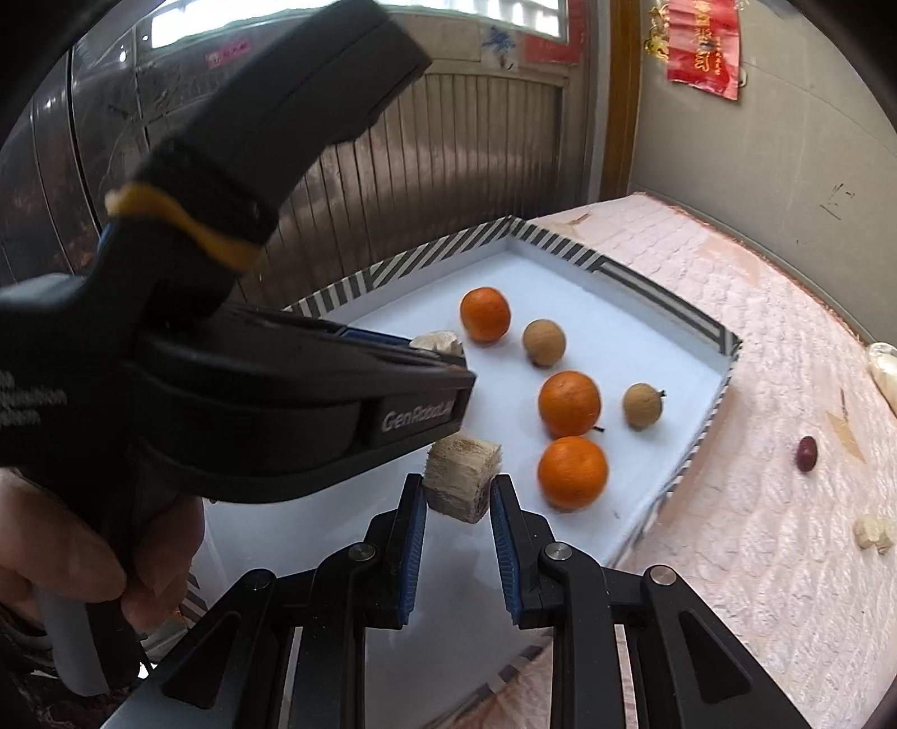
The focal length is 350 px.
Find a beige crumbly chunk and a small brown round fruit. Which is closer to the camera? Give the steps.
Beige crumbly chunk: pixel (462, 464), depth ≈ 10.9 cm
Small brown round fruit: pixel (543, 337), depth ≈ 18.8 cm
Compare the depths: 10.9 < 18.8
Closer: beige crumbly chunk
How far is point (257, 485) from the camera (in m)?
0.04
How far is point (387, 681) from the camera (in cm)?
10.0
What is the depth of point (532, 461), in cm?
16.3
